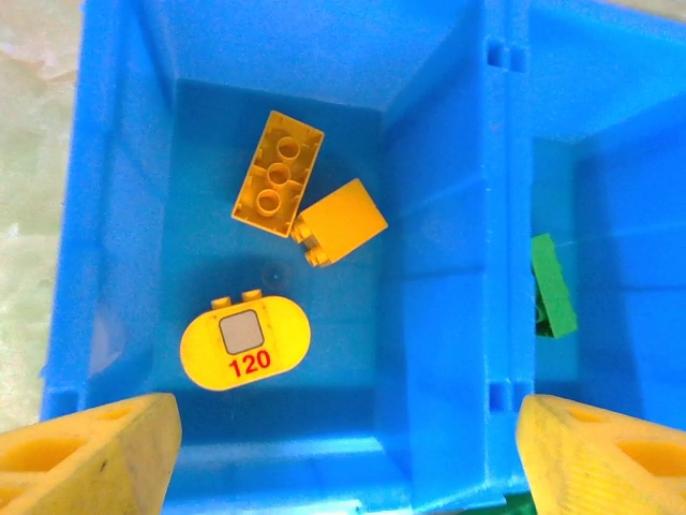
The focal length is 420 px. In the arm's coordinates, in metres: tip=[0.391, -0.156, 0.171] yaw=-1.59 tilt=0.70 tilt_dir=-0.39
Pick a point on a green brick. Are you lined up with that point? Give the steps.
Green brick: pixel (555, 317)
Going straight down, the gripper lands at: (278, 347)
Error right in the image ≈ 0.171 m
Error up in the image ≈ 0.016 m
Image right, in the arm's axes = (cos(yaw), sin(yaw)) = (cos(-1.59), sin(-1.59)) = (-0.019, -1.000)
Image up, in the arm's axes = (-sin(yaw), cos(yaw)) = (1.000, -0.019)
Move = error right · image right + error up · image up = 0.171 · (-0.019, -1.000) + 0.016 · (1.000, -0.019) = (0.013, -0.171) m
Goal = tip + move = (0.391, -0.156) + (0.013, -0.171) = (0.404, -0.327) m
Distance to move = √(0.013² + (-0.171)²) = 0.171 m
Lined up (within 0.02 m)? 0.171 ≥ 0.02, so no
